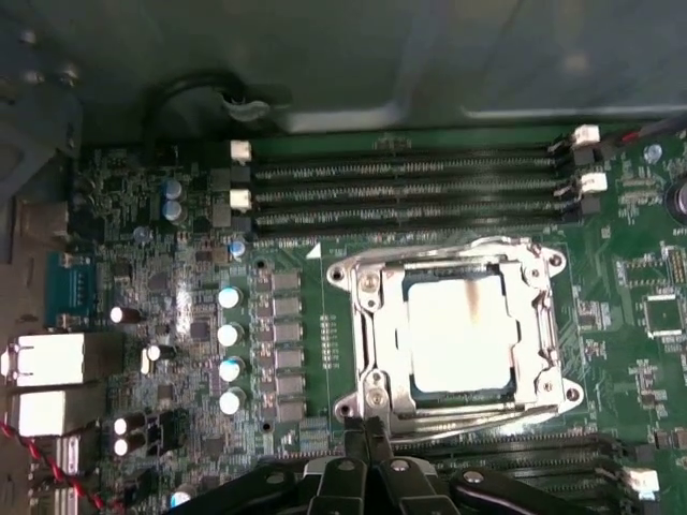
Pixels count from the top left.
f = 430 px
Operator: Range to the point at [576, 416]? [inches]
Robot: ~6.8in
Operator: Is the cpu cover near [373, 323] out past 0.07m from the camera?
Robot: yes
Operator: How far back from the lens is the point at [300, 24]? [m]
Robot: ~0.126m
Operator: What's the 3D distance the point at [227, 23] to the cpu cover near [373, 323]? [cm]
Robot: ~11.7cm
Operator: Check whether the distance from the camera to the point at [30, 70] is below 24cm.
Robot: yes
